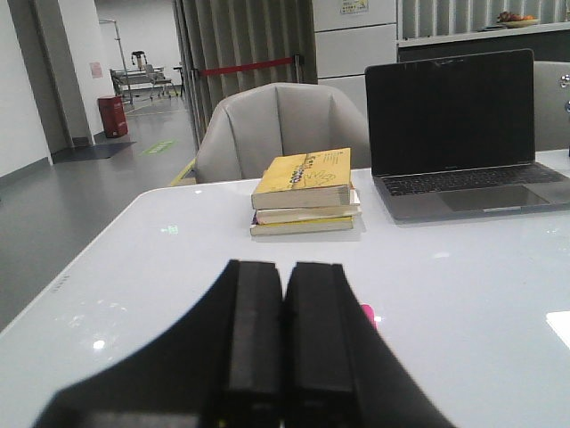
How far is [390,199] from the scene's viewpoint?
2.344 feet

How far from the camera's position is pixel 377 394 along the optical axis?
0.070m

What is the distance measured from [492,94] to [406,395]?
0.842m

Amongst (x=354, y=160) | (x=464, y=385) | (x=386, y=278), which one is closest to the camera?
(x=464, y=385)

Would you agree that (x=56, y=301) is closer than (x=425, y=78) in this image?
Yes

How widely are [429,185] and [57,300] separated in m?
0.589

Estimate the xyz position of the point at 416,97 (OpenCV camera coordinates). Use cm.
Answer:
(24.1, -17.8, 80.9)

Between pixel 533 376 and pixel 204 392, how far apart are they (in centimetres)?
36.7

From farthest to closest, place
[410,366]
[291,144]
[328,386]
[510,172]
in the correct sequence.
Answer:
[291,144], [510,172], [410,366], [328,386]

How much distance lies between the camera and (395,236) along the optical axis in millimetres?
605

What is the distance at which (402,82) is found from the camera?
2.644ft

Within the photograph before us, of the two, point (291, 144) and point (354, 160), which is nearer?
point (354, 160)

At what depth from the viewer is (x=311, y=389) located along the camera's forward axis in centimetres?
7.0

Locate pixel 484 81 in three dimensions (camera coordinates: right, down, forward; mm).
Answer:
(362, -204, 800)

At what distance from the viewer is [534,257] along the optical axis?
51.8 cm

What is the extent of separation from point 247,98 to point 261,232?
0.635m

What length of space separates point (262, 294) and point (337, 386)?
0.035 meters

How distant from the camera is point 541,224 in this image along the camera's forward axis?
1.952ft

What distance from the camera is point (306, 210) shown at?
0.647 metres

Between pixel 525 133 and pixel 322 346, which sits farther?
pixel 525 133

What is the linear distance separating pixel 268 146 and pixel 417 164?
491mm

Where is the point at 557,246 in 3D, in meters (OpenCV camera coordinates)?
(0.329, 0.063, 0.534)

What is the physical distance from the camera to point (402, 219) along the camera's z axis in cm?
65.0
